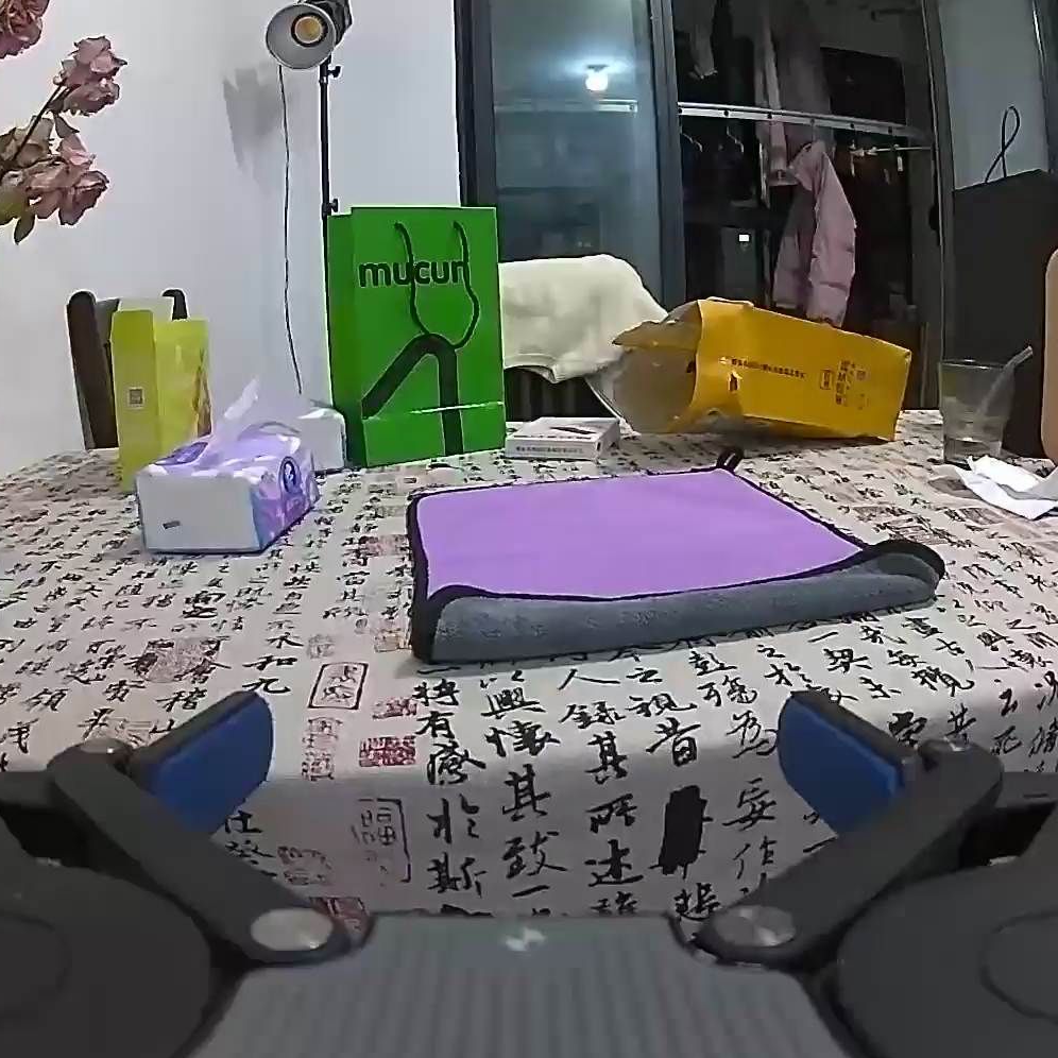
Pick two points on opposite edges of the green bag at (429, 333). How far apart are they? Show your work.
Actual size: about 18.3 cm
Endpoints: (329, 338), (499, 330)
Size in the image = sqrt((499 - 329)^2 + (338 - 330)^2) = 170 px
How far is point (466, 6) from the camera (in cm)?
206.3
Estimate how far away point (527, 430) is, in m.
0.850
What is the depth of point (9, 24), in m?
0.437
